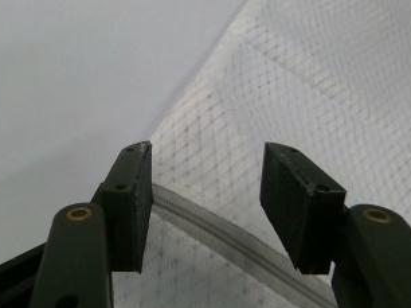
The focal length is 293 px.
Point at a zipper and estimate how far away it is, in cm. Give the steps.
Position in the image: (230, 235)
Edge pixels: (238, 266), (256, 238)
Apparent size = √((256 − 238)² + (266 − 238)²) = 33 px
Actual size ≈ 1.4 cm
Distance from the camera = focal length × actual size / apparent size = 293 × 1.4 / 33 = 12.4 cm
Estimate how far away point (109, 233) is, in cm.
7.6
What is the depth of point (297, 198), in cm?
8.0
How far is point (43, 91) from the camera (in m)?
0.144
